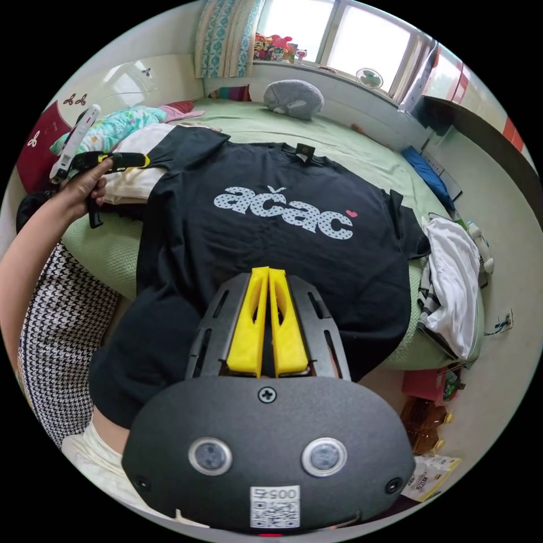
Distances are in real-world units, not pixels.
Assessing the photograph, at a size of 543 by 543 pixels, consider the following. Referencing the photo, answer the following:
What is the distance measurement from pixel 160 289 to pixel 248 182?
0.29 meters

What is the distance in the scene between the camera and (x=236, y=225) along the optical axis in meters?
0.27

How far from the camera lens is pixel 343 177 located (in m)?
0.39

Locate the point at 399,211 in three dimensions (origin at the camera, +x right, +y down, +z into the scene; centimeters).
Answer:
(34.6, -17.4, 33.2)

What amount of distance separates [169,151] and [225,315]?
416 mm

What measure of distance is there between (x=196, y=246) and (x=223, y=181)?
178mm

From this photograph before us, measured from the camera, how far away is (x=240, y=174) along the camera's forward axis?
13.07 inches

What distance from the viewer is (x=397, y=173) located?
0.57 metres

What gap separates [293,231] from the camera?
283mm

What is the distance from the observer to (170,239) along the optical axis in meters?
0.24

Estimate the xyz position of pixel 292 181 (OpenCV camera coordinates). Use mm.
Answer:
(47, -225, 346)

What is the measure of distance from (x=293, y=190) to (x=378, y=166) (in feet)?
1.85

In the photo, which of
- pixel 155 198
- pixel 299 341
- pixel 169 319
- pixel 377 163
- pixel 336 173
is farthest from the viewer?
pixel 377 163

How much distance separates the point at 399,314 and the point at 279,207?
31.2 cm

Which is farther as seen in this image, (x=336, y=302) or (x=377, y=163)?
(x=377, y=163)

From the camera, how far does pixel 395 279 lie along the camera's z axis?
257mm

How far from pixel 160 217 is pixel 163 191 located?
5.0 centimetres

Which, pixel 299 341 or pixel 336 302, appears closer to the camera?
pixel 299 341

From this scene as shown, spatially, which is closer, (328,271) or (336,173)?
(328,271)

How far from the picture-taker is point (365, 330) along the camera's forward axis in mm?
221

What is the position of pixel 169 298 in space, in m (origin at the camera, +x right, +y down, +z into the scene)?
(-0.157, 0.036, 0.209)

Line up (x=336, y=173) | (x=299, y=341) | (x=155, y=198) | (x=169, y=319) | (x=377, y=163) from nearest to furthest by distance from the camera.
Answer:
(x=299, y=341) → (x=169, y=319) → (x=155, y=198) → (x=336, y=173) → (x=377, y=163)

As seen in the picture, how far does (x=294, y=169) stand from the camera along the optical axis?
0.37m
